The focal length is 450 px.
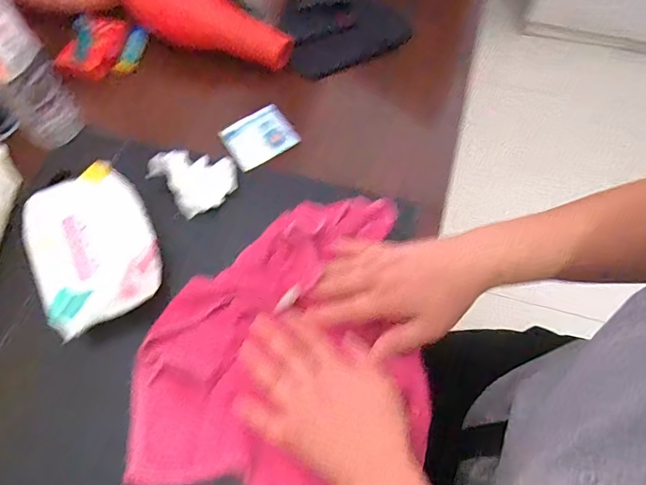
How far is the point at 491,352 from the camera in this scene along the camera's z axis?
0.668m

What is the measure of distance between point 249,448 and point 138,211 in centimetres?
26.1

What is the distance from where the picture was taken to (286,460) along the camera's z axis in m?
0.369

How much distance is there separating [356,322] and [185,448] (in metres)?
0.182

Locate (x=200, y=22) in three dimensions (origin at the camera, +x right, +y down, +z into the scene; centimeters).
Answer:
(-15.9, -28.4, 57.6)

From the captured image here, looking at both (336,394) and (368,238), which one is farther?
(368,238)

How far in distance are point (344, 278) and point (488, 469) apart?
244mm

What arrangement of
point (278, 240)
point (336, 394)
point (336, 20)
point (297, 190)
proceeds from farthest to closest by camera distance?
point (336, 20) > point (297, 190) > point (278, 240) > point (336, 394)

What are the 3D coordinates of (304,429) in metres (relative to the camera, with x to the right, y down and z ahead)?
(-0.016, 0.159, 0.381)

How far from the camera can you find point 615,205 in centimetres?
38.2

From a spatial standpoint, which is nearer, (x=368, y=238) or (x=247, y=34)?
(x=368, y=238)

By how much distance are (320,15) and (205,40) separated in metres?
0.166

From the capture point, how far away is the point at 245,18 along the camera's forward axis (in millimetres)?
581

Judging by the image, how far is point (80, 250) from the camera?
45.6 cm

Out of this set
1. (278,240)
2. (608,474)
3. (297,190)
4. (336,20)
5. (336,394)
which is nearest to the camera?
(608,474)

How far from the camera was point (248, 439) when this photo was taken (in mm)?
377

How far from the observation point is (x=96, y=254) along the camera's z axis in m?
0.455

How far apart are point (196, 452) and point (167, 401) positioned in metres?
0.052

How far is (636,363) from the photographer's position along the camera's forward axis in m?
0.274

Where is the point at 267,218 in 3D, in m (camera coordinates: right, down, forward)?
(-0.066, -0.029, 0.529)

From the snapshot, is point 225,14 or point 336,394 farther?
point 225,14

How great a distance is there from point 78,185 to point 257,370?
276 mm

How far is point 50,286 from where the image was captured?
44.3 centimetres
